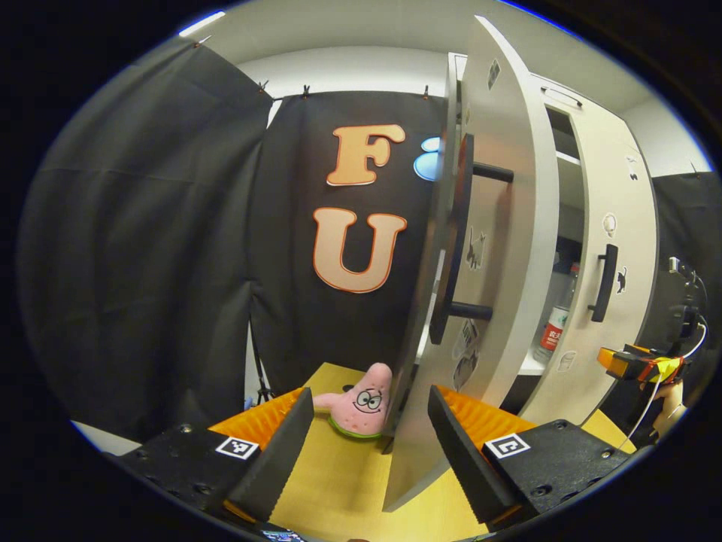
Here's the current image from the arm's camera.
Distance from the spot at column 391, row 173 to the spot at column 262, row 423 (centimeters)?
approximately 83.2 centimetres
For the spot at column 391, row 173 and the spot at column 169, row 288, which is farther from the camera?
the spot at column 391, row 173
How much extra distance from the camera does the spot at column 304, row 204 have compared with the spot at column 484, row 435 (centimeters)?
approximately 76.6 centimetres
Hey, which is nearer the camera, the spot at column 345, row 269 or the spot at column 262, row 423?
the spot at column 262, row 423
